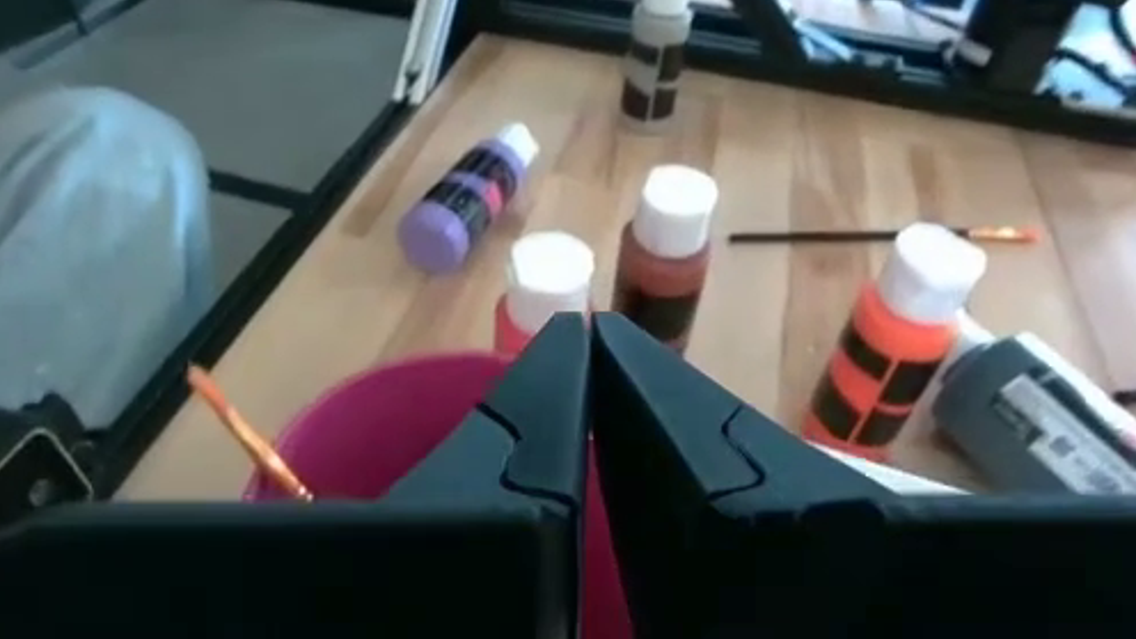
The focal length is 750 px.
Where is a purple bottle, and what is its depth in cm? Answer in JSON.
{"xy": [470, 198], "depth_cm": 36.1}
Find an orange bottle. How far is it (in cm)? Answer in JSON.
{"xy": [885, 333], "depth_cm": 25.1}
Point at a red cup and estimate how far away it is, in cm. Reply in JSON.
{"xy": [404, 422], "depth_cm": 16.1}
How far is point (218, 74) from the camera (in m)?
2.076
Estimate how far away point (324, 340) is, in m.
0.326
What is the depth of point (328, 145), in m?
1.824
